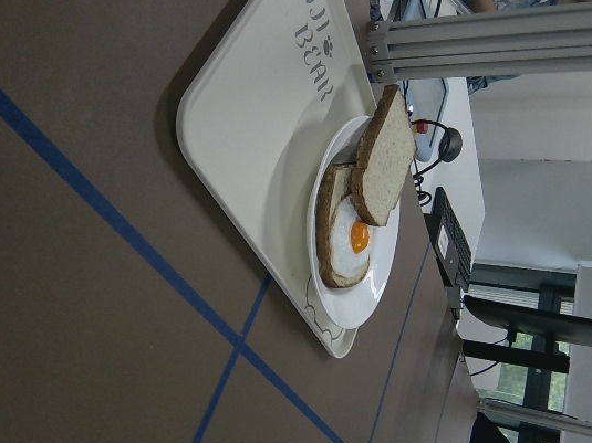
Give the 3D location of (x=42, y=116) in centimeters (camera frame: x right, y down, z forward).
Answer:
(-13.0, -5.4, 26.7)

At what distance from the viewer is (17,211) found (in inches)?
10.22

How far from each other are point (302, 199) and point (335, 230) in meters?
0.05

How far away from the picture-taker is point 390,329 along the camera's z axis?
775mm

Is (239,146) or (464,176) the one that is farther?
(464,176)

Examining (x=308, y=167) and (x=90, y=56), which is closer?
(x=90, y=56)

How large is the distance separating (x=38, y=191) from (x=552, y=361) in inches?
46.69

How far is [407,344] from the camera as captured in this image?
2.823 ft

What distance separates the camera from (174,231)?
35.7 cm

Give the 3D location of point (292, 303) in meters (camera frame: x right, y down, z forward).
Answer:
(-0.003, 0.081, 0.509)

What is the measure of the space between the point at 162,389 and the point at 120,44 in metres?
0.23

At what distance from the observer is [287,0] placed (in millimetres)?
451

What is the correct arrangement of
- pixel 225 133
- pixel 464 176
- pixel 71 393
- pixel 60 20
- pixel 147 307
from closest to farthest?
pixel 60 20
pixel 71 393
pixel 147 307
pixel 225 133
pixel 464 176

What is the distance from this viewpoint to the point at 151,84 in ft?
1.08

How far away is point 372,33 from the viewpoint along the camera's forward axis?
0.59 meters

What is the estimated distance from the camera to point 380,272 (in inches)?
25.04

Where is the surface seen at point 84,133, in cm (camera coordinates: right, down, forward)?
(-11.8, -4.9, 28.9)

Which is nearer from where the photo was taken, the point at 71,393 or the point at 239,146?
the point at 71,393

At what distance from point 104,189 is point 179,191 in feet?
0.21

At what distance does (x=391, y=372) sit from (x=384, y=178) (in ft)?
1.23

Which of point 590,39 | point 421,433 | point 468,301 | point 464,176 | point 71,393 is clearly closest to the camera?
point 71,393

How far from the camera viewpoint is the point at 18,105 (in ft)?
0.84

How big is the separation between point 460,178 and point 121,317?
4.314 ft
